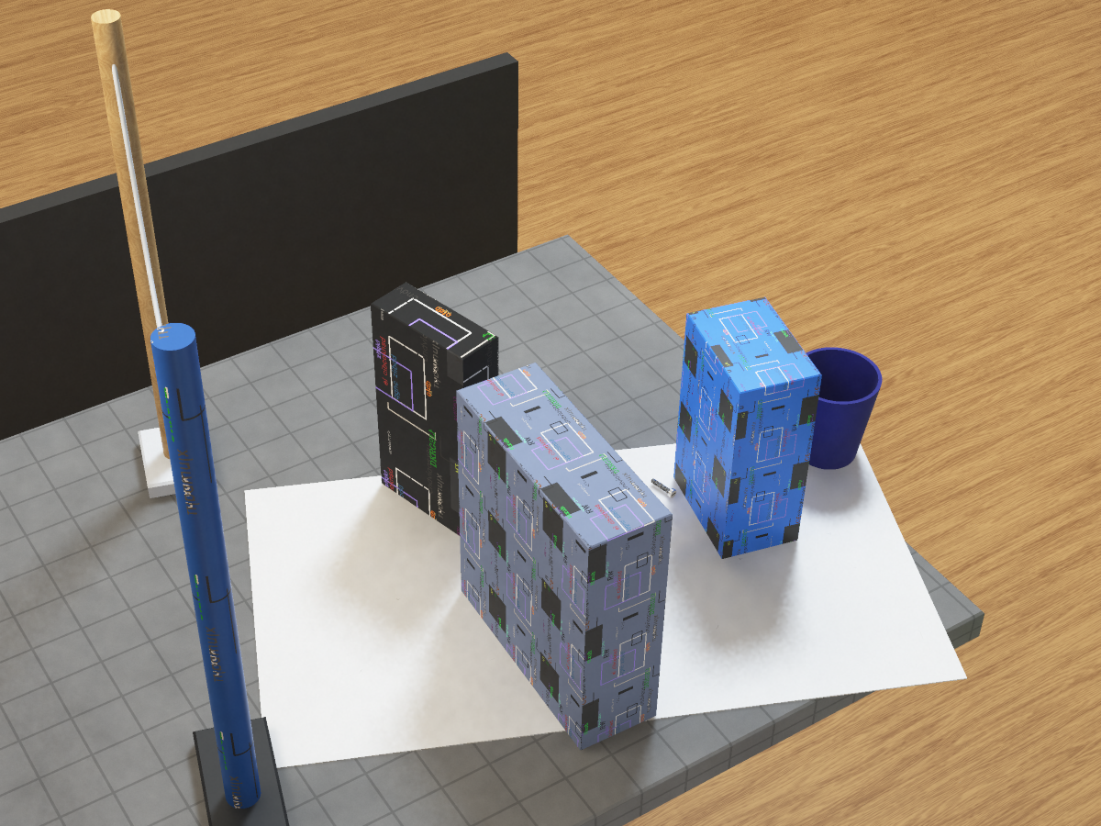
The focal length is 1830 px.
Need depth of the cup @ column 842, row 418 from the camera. 1.43m
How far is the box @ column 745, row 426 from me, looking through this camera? 1.31m
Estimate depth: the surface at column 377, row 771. 1.24m
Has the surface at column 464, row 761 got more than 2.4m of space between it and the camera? Nope
